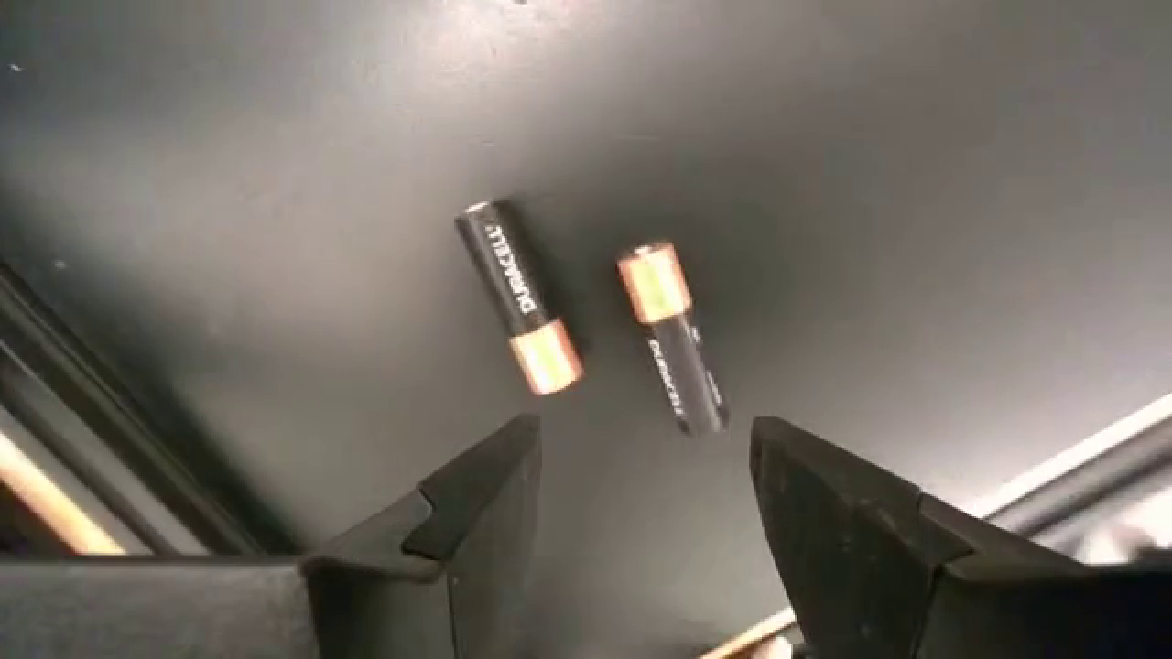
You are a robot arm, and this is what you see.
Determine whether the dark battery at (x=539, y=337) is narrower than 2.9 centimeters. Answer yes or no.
Yes.

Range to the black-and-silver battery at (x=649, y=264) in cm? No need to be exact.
About 15 centimeters.

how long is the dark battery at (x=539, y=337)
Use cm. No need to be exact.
About 5 centimeters.

